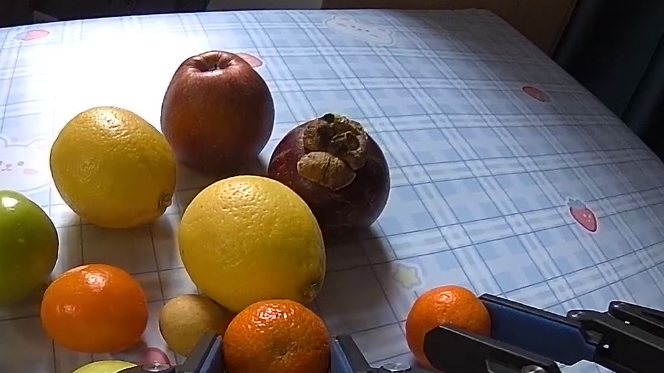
measured depth of the red apple at (218, 104) (centimeters):
22.1
range the green apple at (7, 240) to the red apple at (218, 104) (centimeters):
10.9
the green apple at (7, 240) camera distance (centimeters):
16.6
breadth of the red apple at (218, 104) (centimeters):
5.4
